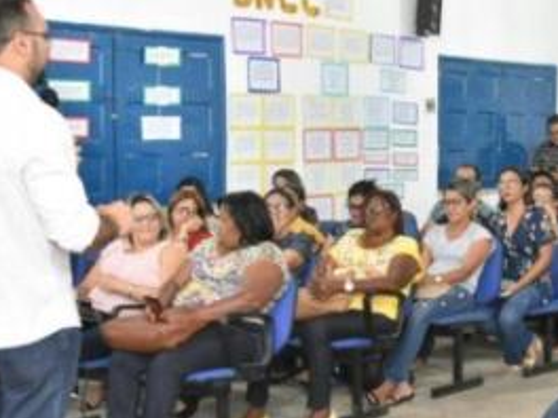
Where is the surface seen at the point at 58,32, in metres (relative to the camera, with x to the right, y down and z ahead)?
(-1.23, -0.98, 7.41)

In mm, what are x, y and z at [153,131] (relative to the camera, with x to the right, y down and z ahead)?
(-763, -468, 7998)

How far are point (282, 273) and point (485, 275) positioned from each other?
1834 millimetres

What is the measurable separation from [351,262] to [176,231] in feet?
3.35

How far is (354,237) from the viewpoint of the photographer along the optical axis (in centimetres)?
645

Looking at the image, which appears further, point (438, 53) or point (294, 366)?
point (438, 53)

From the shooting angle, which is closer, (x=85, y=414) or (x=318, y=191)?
(x=85, y=414)

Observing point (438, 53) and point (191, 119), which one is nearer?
point (191, 119)

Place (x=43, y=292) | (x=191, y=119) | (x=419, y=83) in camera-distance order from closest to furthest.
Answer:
(x=43, y=292) → (x=191, y=119) → (x=419, y=83)

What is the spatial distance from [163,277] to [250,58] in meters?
3.19

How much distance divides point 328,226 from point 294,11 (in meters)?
1.51

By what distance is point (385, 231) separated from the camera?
6.30 metres

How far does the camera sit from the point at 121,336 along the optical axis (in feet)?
16.7

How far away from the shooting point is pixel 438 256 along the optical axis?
273 inches

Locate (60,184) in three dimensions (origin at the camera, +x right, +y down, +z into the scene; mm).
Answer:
(-538, -58, 3247)

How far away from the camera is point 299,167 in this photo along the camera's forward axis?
8.94 metres

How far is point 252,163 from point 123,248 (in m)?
2.78

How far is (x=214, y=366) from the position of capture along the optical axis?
518cm

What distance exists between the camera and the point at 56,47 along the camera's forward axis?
7.36m

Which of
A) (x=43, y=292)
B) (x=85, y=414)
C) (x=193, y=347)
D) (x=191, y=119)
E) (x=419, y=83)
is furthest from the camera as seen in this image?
(x=419, y=83)

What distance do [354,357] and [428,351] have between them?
1.70 metres

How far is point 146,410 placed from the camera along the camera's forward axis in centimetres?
498

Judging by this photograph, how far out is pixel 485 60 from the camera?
1059 cm
